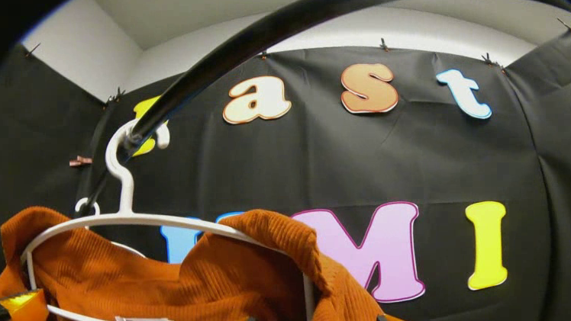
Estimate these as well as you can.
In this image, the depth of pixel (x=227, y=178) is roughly 30.2 inches.
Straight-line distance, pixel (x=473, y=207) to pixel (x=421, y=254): 9.4 inches.
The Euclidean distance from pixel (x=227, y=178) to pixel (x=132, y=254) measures 22.8 inches.
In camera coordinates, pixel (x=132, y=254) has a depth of 7.5 inches.
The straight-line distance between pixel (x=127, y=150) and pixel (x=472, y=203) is 31.6 inches.
